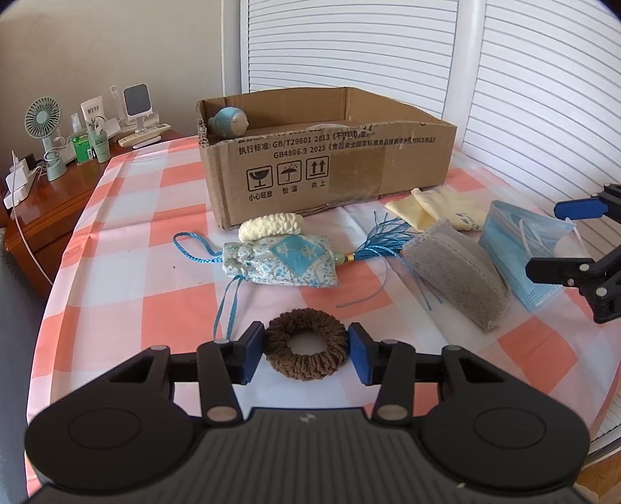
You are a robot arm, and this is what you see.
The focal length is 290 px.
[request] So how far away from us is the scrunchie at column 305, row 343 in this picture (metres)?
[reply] 0.152
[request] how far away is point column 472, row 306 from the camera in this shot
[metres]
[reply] 0.174
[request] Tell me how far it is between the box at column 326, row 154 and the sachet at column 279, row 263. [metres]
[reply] 0.102
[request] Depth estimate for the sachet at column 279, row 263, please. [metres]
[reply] 0.185
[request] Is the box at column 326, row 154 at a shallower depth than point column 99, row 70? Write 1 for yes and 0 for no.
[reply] 1
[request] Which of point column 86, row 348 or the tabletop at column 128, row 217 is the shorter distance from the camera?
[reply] point column 86, row 348
